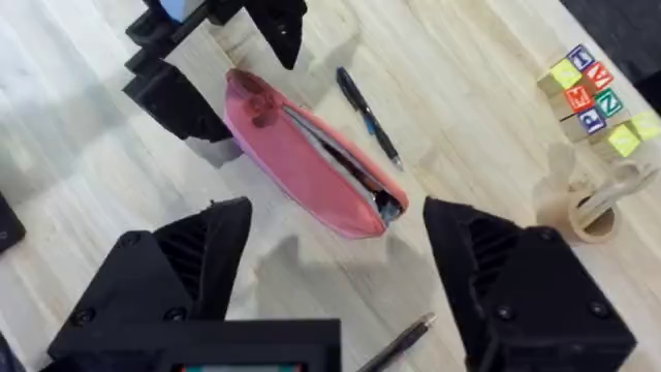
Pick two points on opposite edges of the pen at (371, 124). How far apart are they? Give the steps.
Physical span ≈ 14.0 cm
Endpoints: (337, 69), (399, 168)
Span in pixels = sqrt((399 - 337)^2 + (168 - 69)^2) = 117 px
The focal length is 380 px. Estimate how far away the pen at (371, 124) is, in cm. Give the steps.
Distance from the camera = focal length * physical span / span in pixels = 380 * 14.0 / 117 = 45.5 cm
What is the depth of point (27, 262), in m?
0.401
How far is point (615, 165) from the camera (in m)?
0.475
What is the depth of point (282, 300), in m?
0.416
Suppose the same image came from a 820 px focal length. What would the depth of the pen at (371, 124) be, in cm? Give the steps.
Distance from the camera = focal length * physical span / span in pixels = 820 * 14.0 / 117 = 98.1 cm
